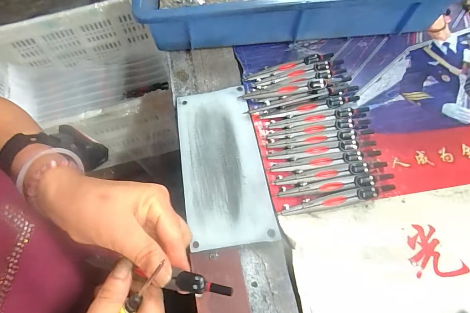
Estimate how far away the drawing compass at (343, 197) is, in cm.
30.1
